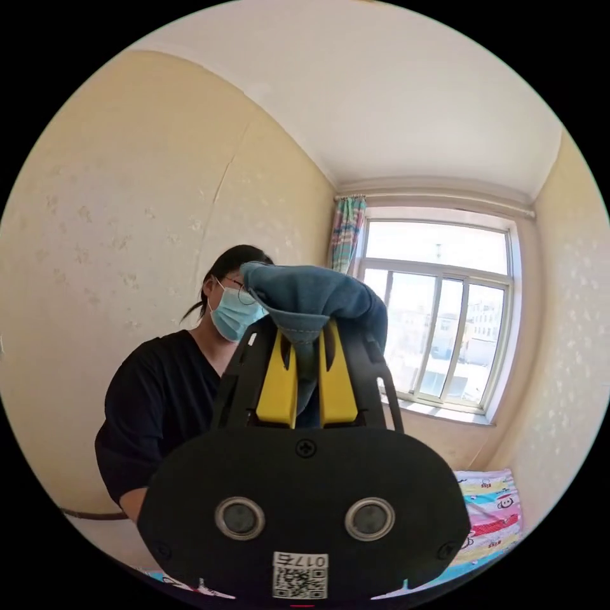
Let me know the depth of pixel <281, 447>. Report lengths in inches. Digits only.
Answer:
1.7
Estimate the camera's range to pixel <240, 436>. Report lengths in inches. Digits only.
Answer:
1.8
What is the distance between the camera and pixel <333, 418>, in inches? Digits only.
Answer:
2.3
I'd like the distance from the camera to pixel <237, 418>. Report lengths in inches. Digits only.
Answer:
2.3
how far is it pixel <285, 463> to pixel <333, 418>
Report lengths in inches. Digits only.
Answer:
1.0
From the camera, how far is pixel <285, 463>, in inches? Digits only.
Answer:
1.6
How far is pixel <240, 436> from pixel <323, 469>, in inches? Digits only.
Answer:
1.1
